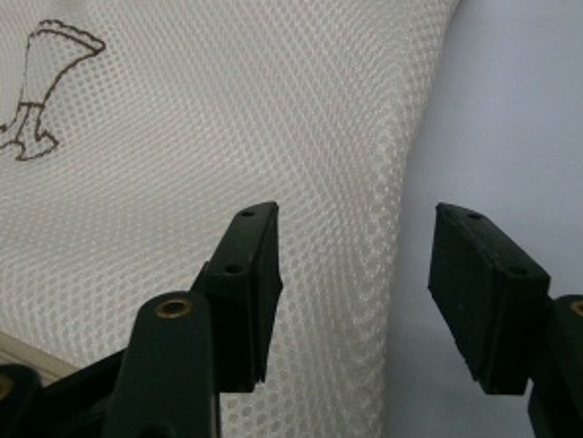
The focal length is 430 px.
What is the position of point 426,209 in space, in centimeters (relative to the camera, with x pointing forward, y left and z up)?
(15.1, -4.9, 0.4)

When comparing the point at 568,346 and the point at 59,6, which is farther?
the point at 59,6

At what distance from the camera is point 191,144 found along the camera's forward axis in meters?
0.188

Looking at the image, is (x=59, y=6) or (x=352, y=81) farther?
(x=59, y=6)

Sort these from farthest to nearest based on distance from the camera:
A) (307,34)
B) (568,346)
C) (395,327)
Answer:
(307,34)
(395,327)
(568,346)

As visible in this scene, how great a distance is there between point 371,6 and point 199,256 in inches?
4.89

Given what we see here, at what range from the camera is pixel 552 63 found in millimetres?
170

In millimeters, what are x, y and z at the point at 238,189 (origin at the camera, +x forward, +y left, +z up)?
(170, 21, 12)

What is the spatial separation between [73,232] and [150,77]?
83mm

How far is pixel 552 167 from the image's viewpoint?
14.8cm

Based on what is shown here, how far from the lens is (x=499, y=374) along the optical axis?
75mm

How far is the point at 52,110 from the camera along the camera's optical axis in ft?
0.695

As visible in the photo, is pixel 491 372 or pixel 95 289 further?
pixel 95 289

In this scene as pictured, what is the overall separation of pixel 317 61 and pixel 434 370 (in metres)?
0.129

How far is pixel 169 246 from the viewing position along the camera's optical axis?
163 mm

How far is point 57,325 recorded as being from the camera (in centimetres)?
14.8

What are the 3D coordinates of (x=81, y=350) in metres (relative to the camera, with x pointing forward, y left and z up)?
(0.136, 0.065, -0.041)

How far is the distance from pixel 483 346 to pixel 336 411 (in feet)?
0.115

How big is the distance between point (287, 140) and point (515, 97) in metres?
0.093

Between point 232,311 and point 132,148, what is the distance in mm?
145

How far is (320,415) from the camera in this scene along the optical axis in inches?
3.62

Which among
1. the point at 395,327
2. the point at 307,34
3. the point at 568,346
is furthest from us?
the point at 307,34

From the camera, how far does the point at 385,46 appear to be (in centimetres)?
16.7
